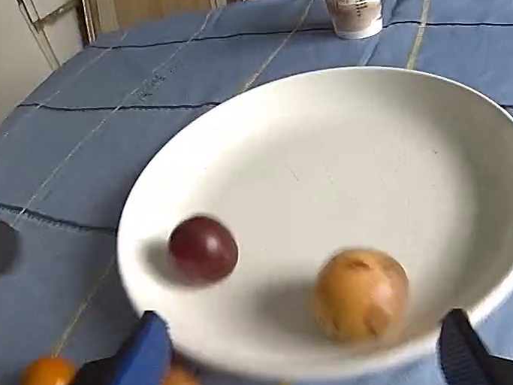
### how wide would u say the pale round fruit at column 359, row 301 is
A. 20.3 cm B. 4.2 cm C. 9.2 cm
B

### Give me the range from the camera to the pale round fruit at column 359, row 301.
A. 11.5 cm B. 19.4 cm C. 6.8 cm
B

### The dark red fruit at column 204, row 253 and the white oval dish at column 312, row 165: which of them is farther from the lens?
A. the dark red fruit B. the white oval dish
B

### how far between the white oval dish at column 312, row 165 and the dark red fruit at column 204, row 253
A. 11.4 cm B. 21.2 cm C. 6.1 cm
A

